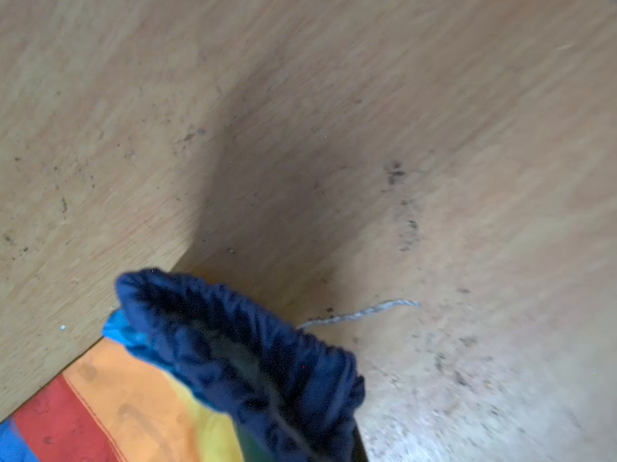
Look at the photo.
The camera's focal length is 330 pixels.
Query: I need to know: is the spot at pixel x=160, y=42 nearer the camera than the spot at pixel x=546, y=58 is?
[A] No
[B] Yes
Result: A
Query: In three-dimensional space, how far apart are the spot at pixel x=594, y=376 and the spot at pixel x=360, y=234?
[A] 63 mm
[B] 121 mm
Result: B
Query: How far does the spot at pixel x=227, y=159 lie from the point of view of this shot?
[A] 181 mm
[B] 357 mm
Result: A
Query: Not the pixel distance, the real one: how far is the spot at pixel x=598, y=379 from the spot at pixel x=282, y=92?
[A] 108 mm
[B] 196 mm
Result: B
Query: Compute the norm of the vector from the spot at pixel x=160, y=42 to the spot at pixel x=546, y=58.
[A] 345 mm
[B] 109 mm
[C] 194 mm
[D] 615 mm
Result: C
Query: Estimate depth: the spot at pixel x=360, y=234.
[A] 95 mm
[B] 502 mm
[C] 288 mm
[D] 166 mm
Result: D
